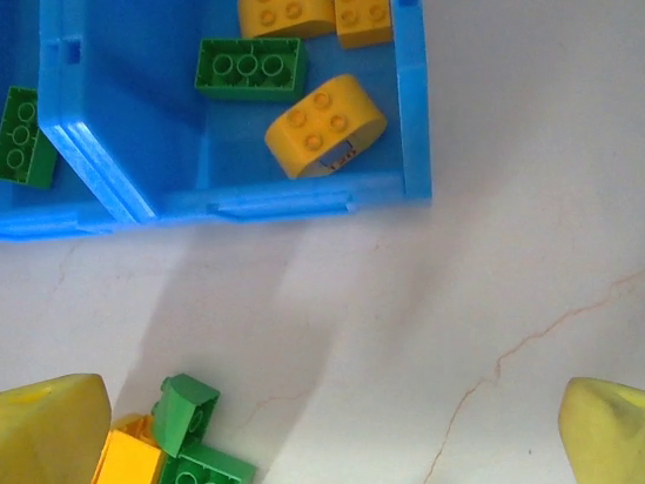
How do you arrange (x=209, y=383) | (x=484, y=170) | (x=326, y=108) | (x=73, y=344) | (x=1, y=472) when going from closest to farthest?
1. (x=1, y=472)
2. (x=326, y=108)
3. (x=484, y=170)
4. (x=209, y=383)
5. (x=73, y=344)

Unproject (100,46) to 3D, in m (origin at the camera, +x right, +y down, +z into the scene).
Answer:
(-0.098, -0.086, 0.201)

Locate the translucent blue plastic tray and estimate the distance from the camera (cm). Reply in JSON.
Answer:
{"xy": [414, 93], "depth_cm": 16.7}

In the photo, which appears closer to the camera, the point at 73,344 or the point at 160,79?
the point at 160,79

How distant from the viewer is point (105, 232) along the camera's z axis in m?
0.271

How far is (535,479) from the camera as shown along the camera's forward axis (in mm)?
241

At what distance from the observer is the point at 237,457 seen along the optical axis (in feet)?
0.913

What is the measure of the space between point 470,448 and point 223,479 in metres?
0.138

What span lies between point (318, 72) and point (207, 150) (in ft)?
0.280

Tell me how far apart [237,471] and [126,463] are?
0.203 feet

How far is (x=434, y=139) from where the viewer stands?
10.56 inches

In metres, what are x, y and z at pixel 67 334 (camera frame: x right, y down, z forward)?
(-0.171, 0.062, 0.312)

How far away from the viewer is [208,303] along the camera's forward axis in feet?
0.954

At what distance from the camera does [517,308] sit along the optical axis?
25.0cm

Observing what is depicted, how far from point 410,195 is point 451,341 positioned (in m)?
0.095

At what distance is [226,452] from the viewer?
11.02 inches

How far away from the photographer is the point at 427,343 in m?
0.259

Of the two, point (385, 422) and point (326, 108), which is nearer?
point (326, 108)
